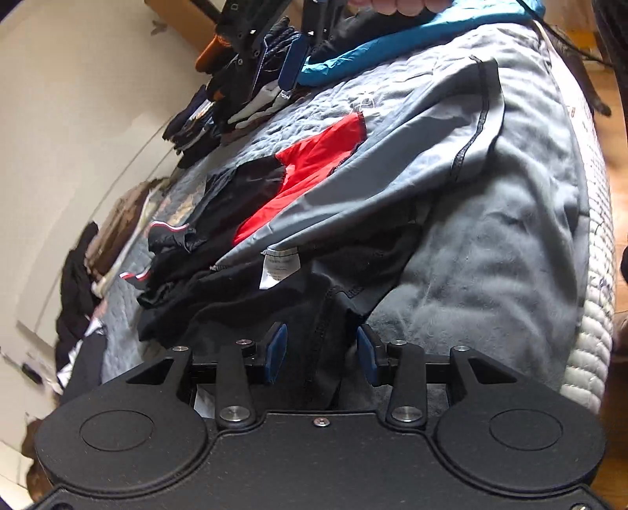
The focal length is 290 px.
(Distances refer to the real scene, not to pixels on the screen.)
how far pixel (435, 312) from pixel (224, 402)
around 11.5 centimetres

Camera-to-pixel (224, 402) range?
around 6.4 centimetres

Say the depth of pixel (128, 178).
around 147.8 centimetres

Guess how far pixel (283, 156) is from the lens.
around 43.4 centimetres

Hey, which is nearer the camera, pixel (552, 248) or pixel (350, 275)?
pixel (552, 248)

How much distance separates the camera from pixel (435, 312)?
around 14.3 centimetres

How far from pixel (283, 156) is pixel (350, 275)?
around 30.6 centimetres

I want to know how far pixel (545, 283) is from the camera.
around 11.9 centimetres

